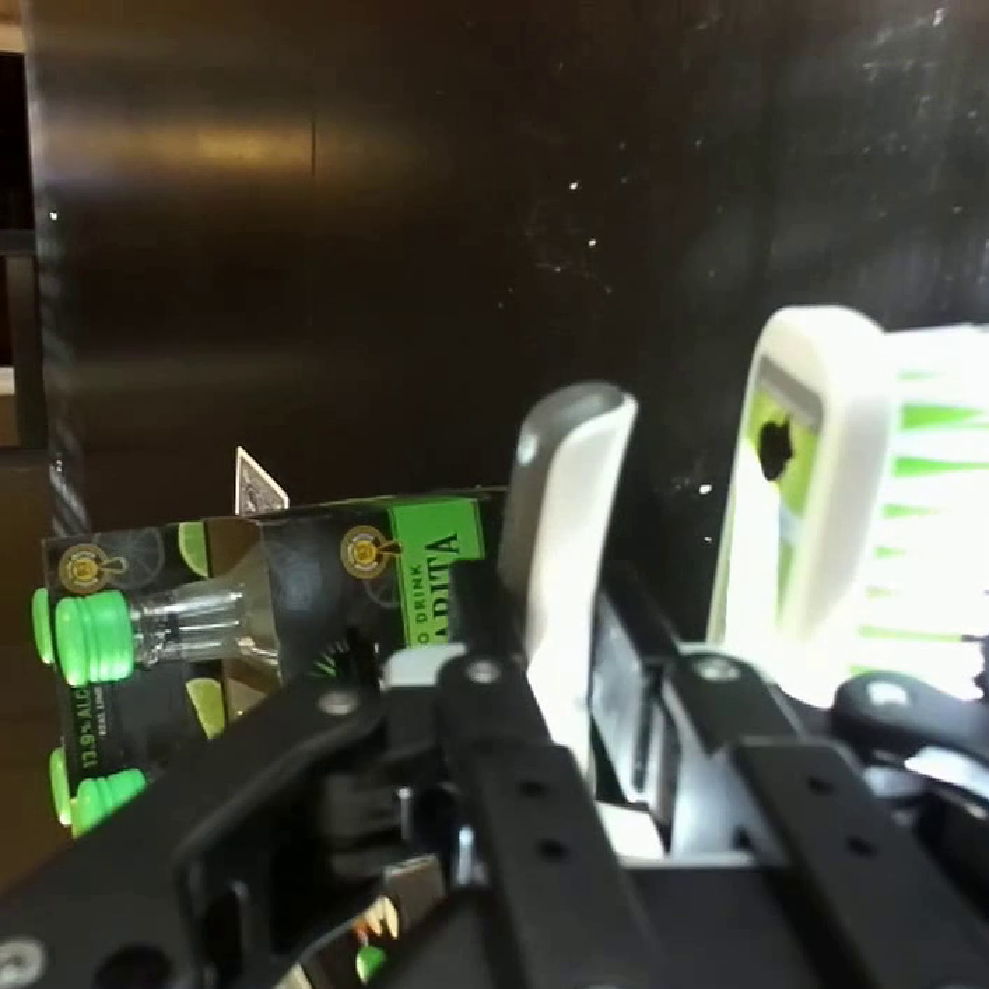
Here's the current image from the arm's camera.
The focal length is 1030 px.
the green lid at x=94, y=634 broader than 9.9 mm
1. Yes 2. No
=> 1.
